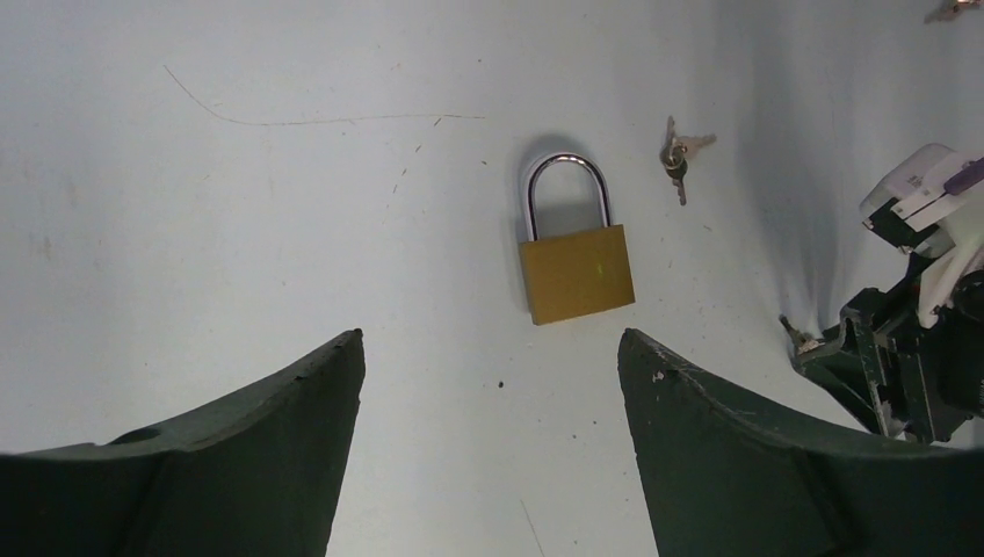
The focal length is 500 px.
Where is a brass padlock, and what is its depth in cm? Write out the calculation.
Position in the image: (576, 263)
Opposite edges: (557, 153), (584, 315)
Size in the image = √((584 − 557)² + (315 − 153)²) = 164 px
Real size ≈ 9.9 cm
Distance = focal length × real size ÷ size in the image = 500 × 9.9 ÷ 164 = 30.2 cm
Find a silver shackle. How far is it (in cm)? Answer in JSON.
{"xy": [562, 157], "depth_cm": 30.6}
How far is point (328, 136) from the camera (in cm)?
27.2
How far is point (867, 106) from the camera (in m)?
0.367
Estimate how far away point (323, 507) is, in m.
0.113
